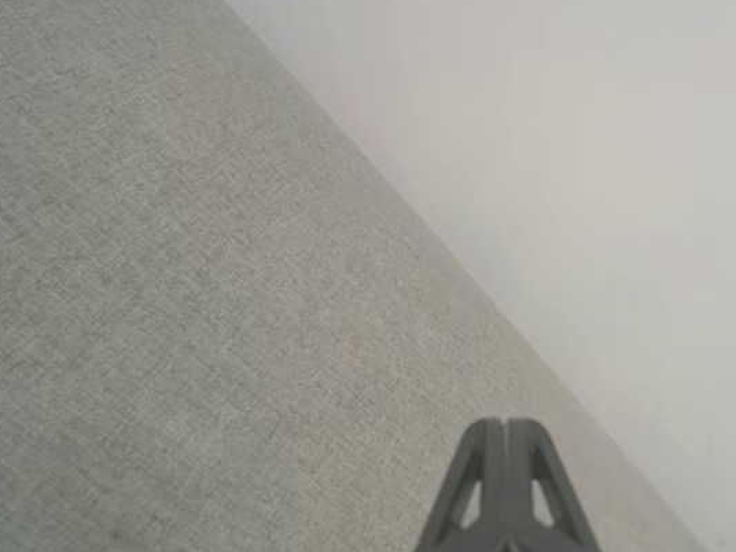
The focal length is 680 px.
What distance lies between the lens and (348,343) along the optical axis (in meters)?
0.294

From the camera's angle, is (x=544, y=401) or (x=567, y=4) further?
(x=567, y=4)

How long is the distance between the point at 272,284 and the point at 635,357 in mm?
478

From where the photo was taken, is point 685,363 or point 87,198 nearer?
point 87,198

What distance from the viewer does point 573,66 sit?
541 millimetres

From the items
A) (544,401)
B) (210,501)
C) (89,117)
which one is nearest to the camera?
(210,501)

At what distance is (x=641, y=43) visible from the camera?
514 millimetres

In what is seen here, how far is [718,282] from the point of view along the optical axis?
58.4 cm

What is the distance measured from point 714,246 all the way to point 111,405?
1.741 feet

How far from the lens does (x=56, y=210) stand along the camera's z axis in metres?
0.238

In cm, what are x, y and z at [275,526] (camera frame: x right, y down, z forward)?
(-2.8, 7.7, 21.5)

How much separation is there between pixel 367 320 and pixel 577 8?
13.74 inches

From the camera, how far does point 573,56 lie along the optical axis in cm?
53.8

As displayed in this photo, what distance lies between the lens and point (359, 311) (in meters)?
0.313

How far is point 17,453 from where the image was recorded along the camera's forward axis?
183 millimetres

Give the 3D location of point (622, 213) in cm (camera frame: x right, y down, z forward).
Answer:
(22.6, -5.8, 58.3)

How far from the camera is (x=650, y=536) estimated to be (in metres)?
0.393

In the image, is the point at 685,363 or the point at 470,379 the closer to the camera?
the point at 470,379

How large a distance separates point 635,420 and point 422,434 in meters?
0.477

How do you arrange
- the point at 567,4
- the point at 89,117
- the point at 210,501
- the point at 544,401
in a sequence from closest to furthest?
1. the point at 210,501
2. the point at 89,117
3. the point at 544,401
4. the point at 567,4

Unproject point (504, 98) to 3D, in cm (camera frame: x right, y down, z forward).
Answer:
(11.4, -15.1, 57.1)

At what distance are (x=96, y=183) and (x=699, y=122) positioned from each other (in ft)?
1.513
